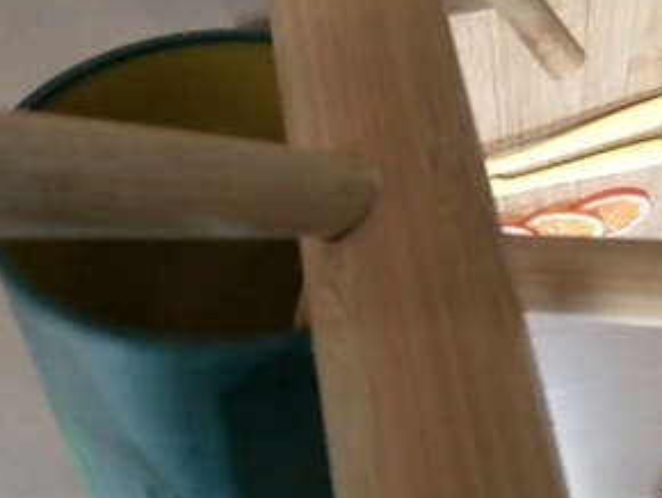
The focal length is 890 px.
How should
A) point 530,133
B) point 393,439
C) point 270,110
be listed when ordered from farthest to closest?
point 530,133 → point 270,110 → point 393,439

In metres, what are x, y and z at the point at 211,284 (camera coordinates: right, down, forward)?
(-0.021, 0.006, 0.157)

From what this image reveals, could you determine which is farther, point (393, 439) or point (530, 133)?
point (530, 133)

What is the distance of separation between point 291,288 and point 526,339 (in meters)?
0.068

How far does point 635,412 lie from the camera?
1034 millimetres

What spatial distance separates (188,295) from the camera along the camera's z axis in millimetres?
156

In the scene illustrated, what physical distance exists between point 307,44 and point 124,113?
0.152 feet

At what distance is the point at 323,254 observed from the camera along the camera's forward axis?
9.9 cm

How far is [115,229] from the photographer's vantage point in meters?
0.074

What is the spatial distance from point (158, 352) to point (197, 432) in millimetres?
17

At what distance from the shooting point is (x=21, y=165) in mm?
65

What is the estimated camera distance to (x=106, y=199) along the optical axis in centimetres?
7.1

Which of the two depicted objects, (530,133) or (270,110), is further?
(530,133)

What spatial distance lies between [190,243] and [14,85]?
0.305 meters

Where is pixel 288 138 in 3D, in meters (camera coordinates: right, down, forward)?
(-0.005, -0.014, 0.110)

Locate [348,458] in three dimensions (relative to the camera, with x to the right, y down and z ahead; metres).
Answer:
(0.002, 0.021, 0.089)

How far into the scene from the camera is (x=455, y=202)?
9.9cm

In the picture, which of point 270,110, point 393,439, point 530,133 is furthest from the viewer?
point 530,133

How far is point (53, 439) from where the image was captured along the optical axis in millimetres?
847

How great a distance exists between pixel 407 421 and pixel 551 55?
5.38 inches

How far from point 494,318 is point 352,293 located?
15mm

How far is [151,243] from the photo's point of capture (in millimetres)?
151
